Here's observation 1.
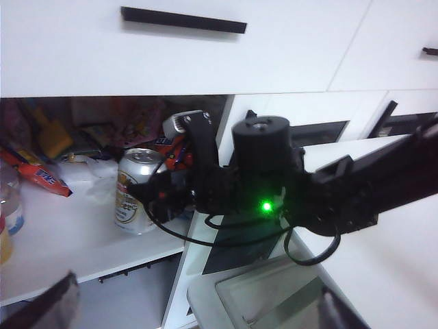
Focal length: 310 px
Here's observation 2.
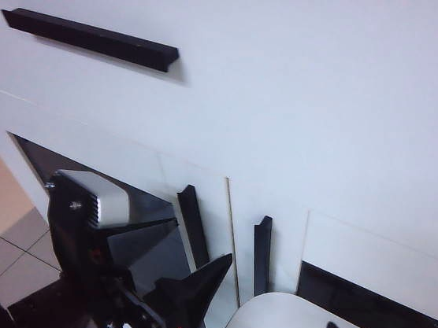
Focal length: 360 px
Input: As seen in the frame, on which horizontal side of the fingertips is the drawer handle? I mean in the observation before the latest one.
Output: Left.
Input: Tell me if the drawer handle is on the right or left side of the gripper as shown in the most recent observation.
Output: Left.
